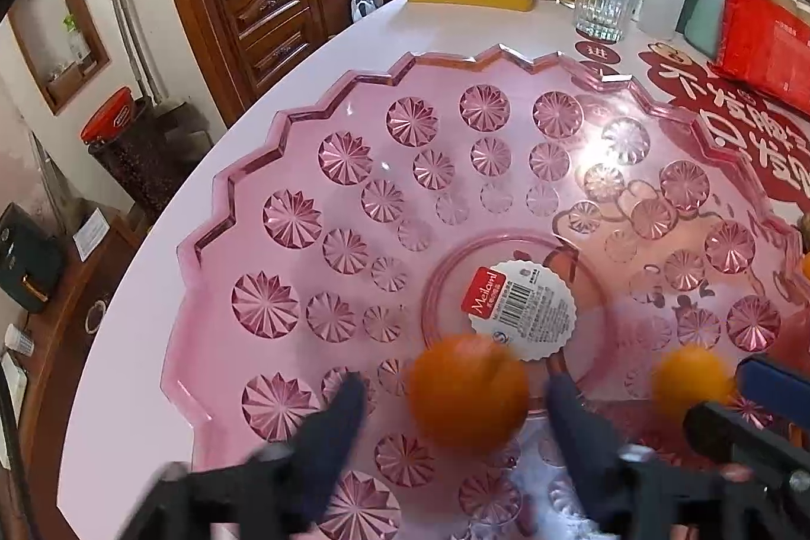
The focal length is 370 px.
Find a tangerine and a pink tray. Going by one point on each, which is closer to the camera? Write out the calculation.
Tangerine: pixel (467, 389), depth: about 11.3 cm
Pink tray: pixel (342, 247), depth: about 16.5 cm
Depths: 11.3 < 16.5
Answer: tangerine
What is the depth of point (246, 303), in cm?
12.4
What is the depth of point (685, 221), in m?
0.166
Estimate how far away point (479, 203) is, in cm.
19.8
